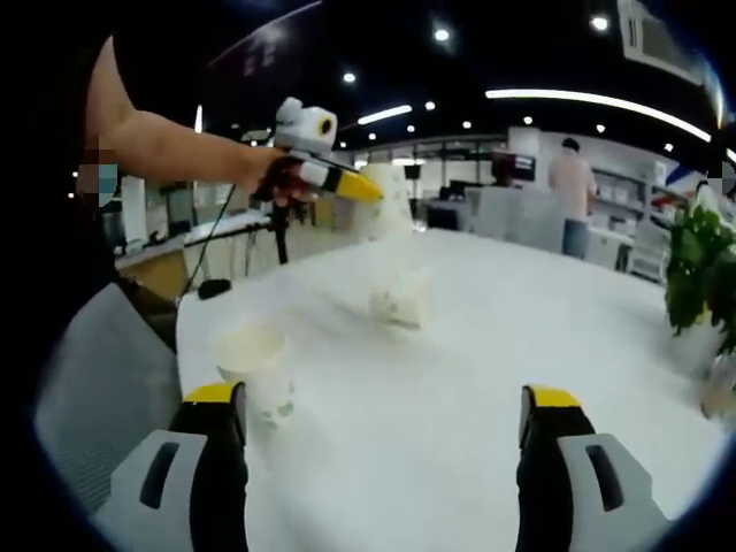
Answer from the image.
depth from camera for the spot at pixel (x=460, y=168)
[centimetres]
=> 540.6 cm
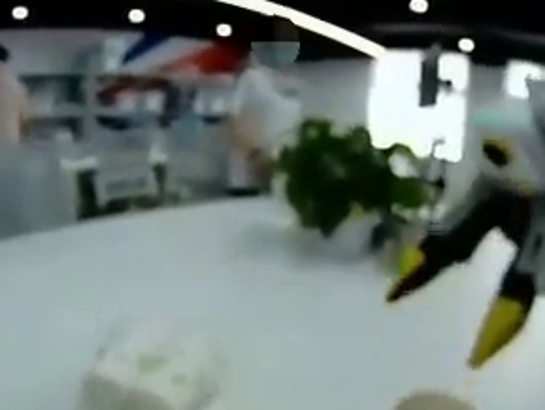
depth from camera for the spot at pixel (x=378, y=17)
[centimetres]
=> 508.7 cm
